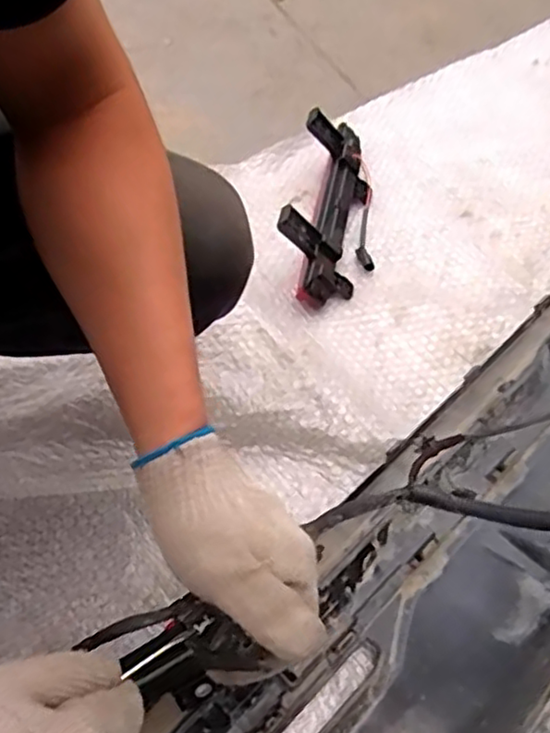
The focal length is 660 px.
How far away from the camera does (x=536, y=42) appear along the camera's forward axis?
107.3 cm

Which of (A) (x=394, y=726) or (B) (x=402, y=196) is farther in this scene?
(B) (x=402, y=196)

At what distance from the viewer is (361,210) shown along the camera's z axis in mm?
823

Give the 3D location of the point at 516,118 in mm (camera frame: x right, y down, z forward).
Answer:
(348, -356, 971)

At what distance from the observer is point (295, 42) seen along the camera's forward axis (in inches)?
41.16

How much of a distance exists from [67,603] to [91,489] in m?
0.104

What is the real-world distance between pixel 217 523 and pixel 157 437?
6.0cm

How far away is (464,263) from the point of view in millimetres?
795

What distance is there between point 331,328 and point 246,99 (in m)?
0.448

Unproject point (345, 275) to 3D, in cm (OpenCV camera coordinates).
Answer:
(8.1, -10.4, 76.6)

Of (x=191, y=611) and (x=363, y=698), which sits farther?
(x=363, y=698)

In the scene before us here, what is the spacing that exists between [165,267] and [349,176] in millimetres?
529

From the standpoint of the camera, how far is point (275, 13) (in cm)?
109.6

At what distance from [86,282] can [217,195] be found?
0.462ft

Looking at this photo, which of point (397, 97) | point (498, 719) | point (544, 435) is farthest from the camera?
point (397, 97)

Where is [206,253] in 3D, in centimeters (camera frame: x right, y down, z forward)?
(-4.7, -7.6, 45.1)

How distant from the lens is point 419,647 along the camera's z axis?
533mm

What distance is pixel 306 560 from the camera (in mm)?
328

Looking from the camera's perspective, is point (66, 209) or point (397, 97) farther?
point (397, 97)

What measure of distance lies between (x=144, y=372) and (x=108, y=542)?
270mm

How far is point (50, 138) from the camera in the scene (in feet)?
1.172

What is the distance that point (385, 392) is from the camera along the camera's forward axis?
2.229 feet

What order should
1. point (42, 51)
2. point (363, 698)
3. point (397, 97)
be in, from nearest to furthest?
point (42, 51)
point (363, 698)
point (397, 97)
